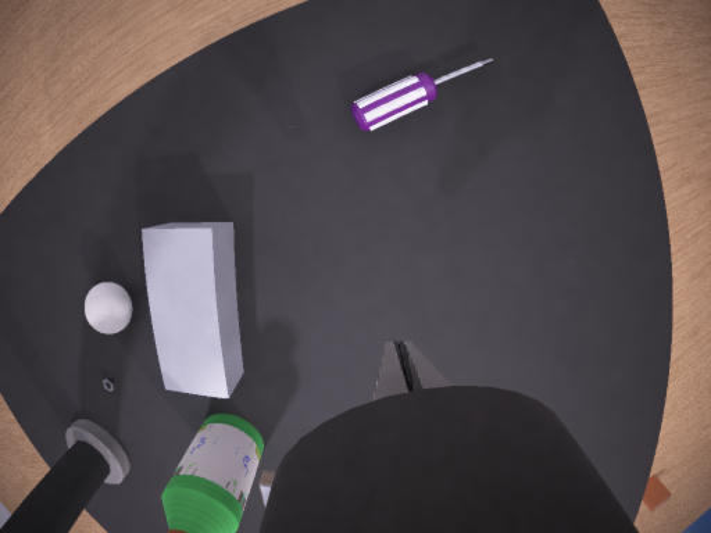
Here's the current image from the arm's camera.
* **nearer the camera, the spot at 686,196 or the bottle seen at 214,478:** the bottle seen at 214,478
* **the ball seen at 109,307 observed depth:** 0.21 m
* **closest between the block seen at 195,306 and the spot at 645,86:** the block seen at 195,306
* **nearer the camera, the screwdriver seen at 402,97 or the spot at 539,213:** the screwdriver seen at 402,97
